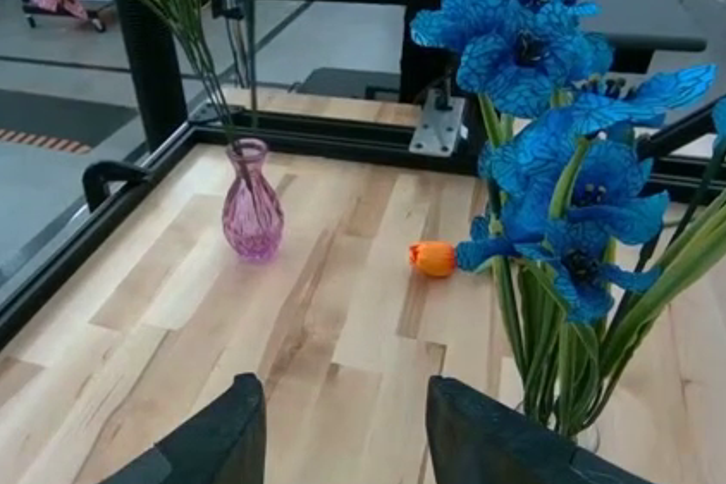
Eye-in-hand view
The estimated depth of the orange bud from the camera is 51 cm.
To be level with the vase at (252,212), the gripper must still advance 43 cm.
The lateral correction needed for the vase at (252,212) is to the left.
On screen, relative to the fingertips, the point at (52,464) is lower.
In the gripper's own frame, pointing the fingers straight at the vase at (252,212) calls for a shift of 5 cm left and 5 cm down.
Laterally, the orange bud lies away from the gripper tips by 11 cm right.
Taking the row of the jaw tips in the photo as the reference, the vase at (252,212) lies above it.
